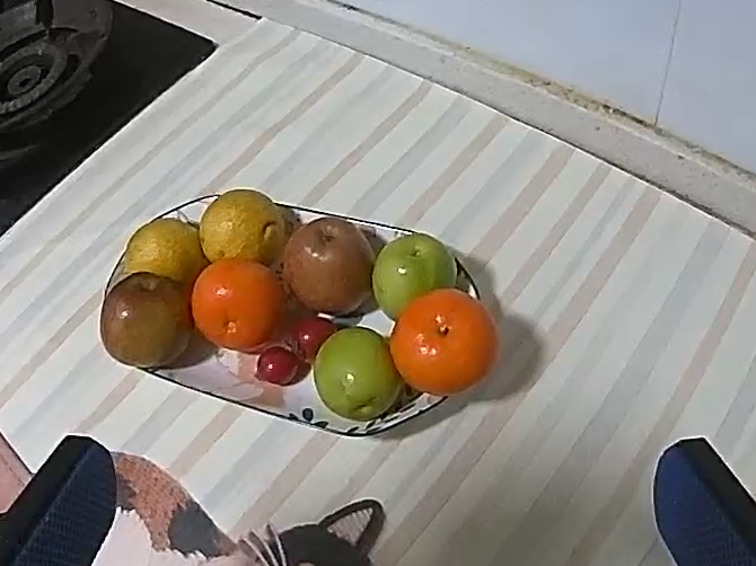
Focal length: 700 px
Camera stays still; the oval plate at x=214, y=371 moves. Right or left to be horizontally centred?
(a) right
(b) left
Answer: (a)
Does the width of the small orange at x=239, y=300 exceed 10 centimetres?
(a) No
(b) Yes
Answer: (a)
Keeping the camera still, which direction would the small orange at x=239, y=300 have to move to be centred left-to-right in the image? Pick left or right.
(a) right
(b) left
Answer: (a)
